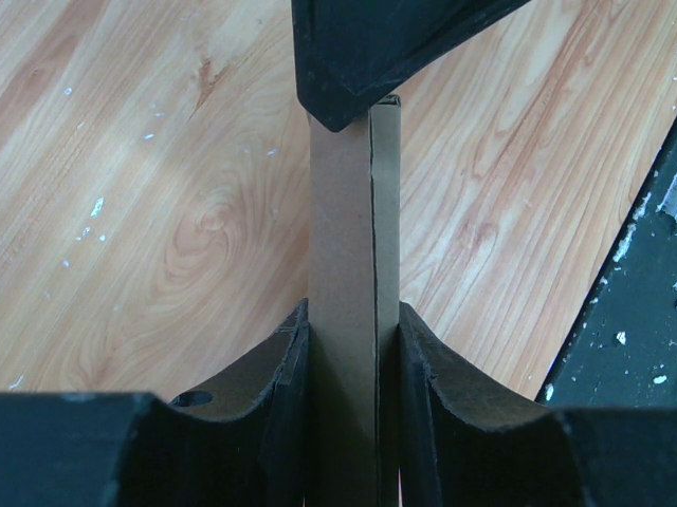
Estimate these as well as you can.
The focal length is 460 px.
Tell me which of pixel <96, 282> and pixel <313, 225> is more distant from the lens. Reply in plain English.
Pixel <96, 282> is the farther one.
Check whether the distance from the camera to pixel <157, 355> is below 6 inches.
nope
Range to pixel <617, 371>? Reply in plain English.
Pixel <617, 371> sits about 8.1 inches away.
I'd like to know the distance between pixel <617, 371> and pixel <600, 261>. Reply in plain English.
They're about 2.0 inches apart.
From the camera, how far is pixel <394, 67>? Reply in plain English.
3.6 inches from the camera.
